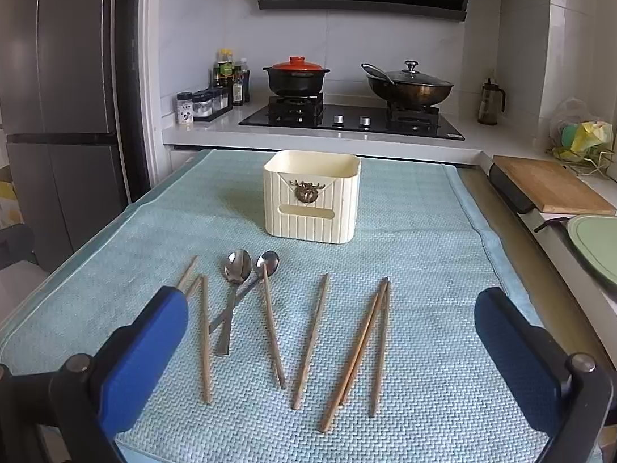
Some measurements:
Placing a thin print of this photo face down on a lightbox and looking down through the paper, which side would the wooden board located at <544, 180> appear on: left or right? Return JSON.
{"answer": "left"}
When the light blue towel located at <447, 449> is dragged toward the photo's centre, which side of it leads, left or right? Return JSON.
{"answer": "left"}
